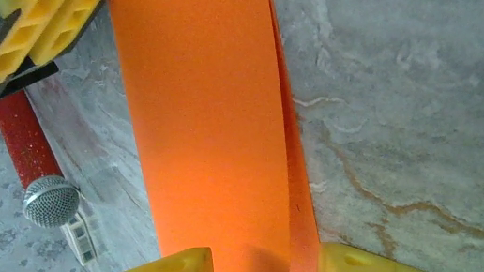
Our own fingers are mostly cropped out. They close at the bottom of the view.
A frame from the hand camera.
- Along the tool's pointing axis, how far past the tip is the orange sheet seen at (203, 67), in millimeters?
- I'd say 38 millimeters.
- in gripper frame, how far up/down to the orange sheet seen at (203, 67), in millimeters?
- It's 40 millimeters up in the gripper's frame.
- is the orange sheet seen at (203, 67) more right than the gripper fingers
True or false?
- False
